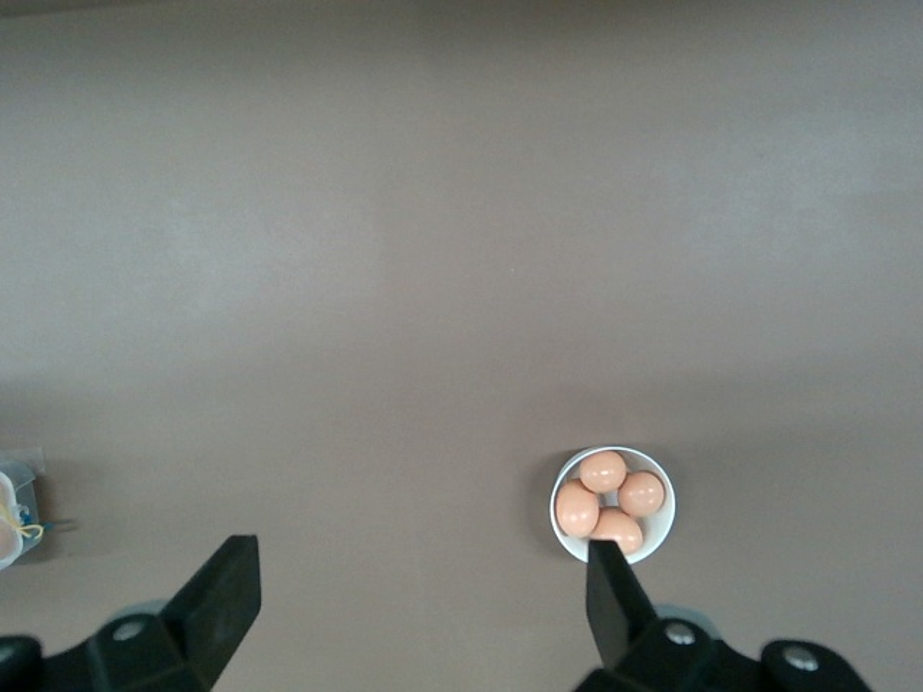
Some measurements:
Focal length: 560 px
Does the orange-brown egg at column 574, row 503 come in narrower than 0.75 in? No
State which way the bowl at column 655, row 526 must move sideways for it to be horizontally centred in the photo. left
